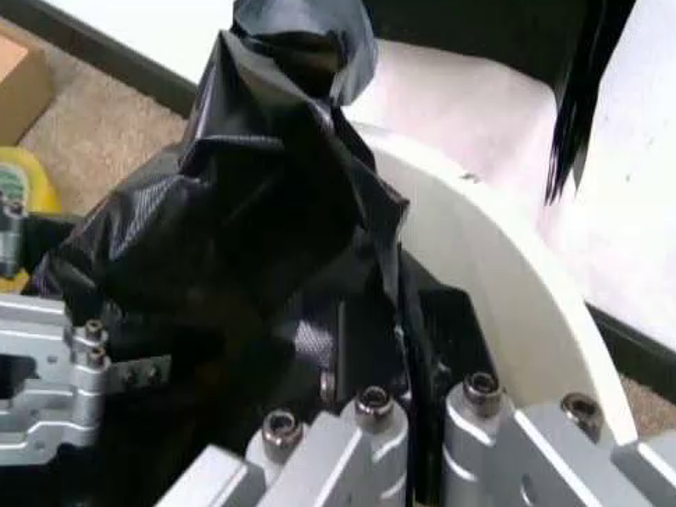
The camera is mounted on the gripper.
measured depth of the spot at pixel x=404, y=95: 414 millimetres
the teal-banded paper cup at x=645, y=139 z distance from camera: No teal-banded paper cup in view
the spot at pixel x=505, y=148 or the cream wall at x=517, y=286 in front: The cream wall at x=517, y=286
